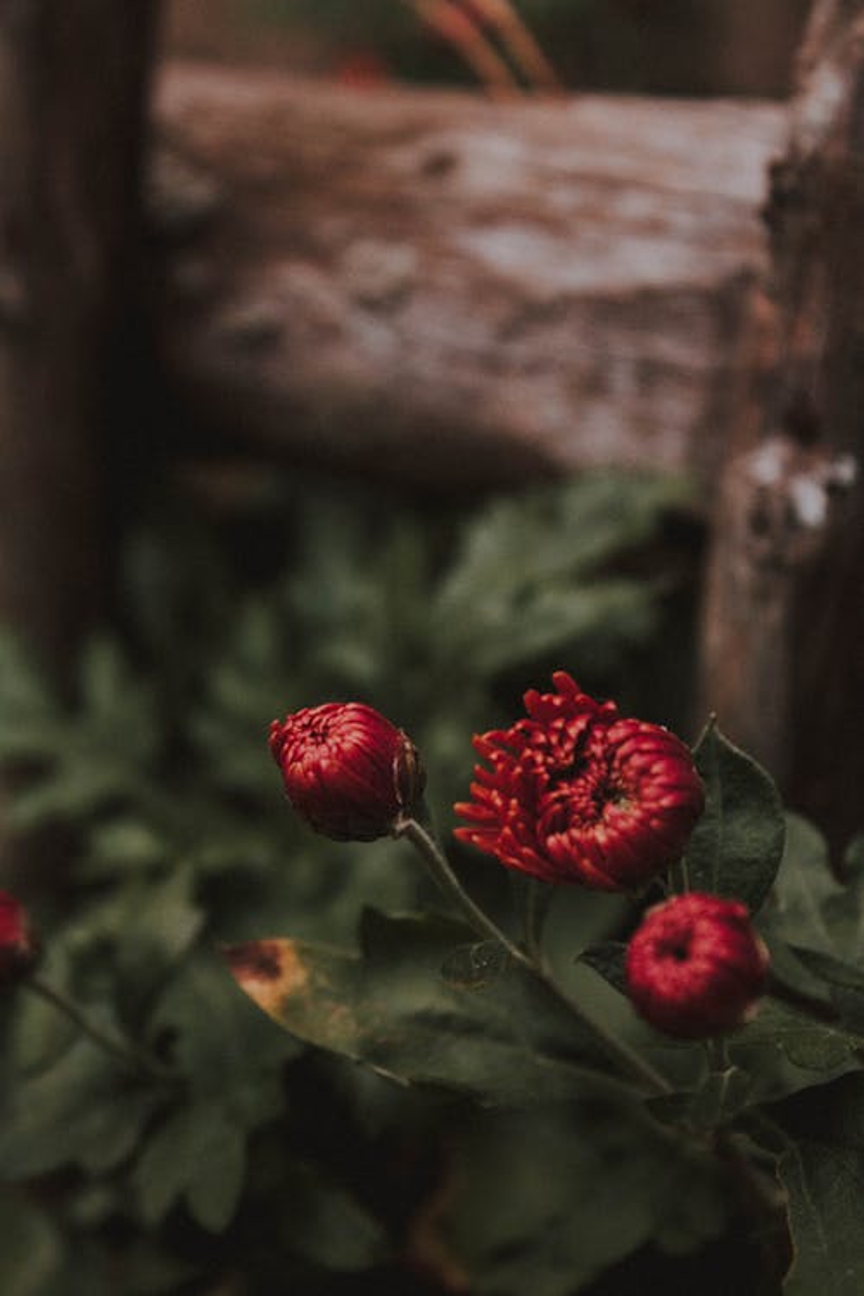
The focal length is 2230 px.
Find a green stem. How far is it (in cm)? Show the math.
Location: (522, 958)
Endpoints: (398, 823), (660, 1092)
Apparent size = √((660 − 398)² + (1092 − 823)²) = 376 px
Real size ≈ 6.3 cm
Depth = focal length × real size / apparent size = 2230 × 6.3 / 376 = 37.4 cm
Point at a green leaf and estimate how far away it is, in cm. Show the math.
Location: (420, 1015)
Endpoints: (227, 956), (607, 1070)
Apparent size = √((607 − 227)² + (1070 − 956)²) = 397 px
Real size ≈ 6.9 cm
Depth = focal length × real size / apparent size = 2230 × 6.9 / 397 = 38.8 cm
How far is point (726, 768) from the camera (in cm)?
35.6
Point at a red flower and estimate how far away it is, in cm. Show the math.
Location: (583, 794)
Endpoints: (476, 776), (700, 811)
Apparent size = √((700 − 476)² + (811 − 776)²) = 227 px
Real size ≈ 3.4 cm
Depth = focal length × real size / apparent size = 2230 × 3.4 / 227 = 33.4 cm
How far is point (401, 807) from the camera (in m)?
0.35
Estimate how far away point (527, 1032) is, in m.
0.40
